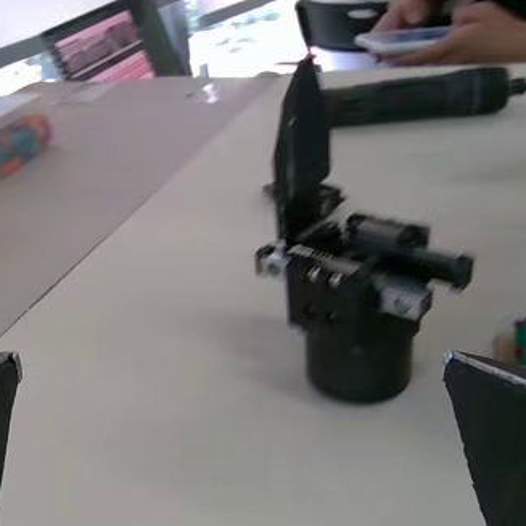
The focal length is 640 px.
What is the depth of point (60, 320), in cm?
38.6
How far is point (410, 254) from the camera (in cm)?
25.9
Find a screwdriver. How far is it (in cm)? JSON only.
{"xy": [470, 90], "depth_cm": 55.7}
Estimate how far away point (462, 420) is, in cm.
9.6
